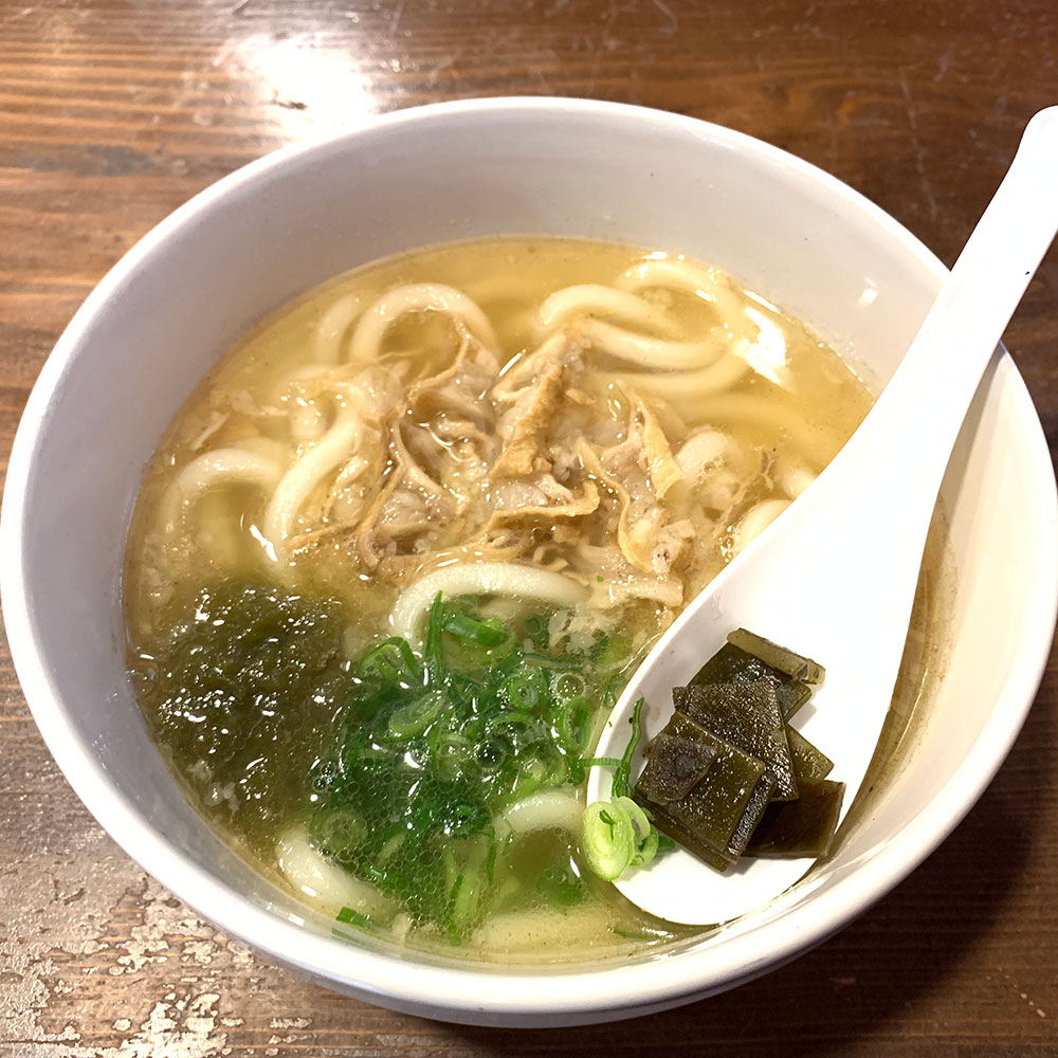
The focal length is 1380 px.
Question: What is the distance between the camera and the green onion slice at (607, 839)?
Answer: 23.9 cm

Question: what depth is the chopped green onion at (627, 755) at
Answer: 25.1 cm

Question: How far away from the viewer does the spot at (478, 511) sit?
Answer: 29.2 cm

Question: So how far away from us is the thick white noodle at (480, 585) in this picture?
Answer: 27.7 cm

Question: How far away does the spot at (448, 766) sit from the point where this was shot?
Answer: 25.8 cm

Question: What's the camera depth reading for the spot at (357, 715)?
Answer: 26.3 cm

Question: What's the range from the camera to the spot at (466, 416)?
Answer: 30.3 cm

